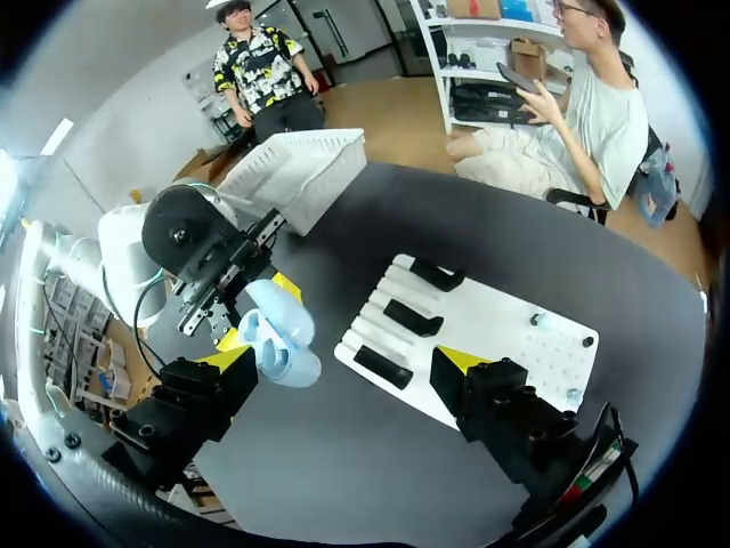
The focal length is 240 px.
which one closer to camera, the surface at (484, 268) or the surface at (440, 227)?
The surface at (484, 268)
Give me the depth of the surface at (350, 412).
~0.239 metres
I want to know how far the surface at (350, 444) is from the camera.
~0.217 metres
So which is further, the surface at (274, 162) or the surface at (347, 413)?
The surface at (274, 162)
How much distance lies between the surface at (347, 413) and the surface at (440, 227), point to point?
~0.277 metres
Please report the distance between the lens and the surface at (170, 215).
~0.144 metres
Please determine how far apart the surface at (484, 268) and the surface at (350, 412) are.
~0.237 metres
